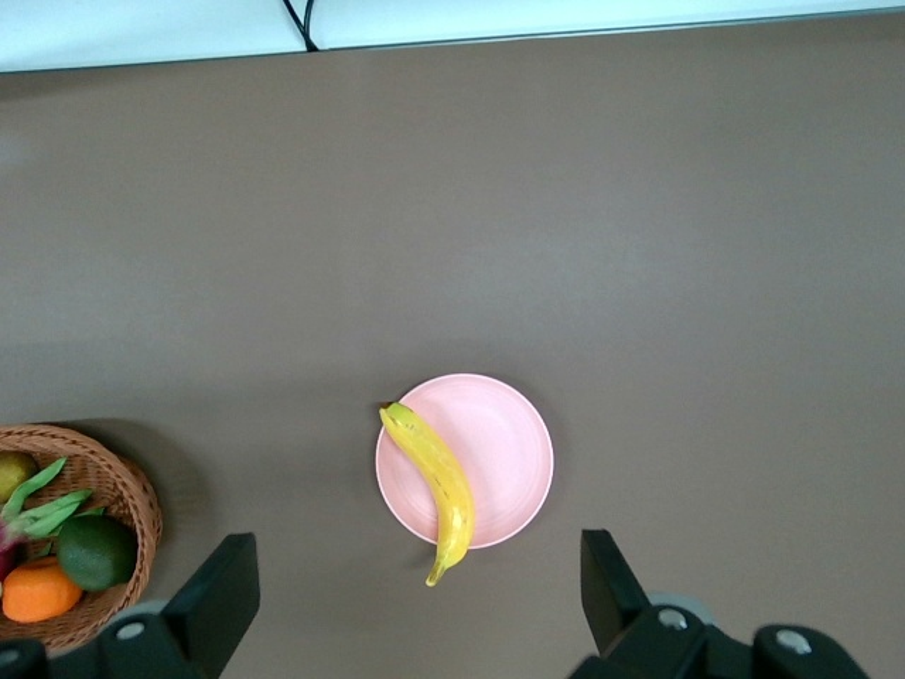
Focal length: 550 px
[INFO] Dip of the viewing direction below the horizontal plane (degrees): 87
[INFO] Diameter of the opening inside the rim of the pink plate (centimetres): 18
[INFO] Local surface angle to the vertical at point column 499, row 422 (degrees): 86
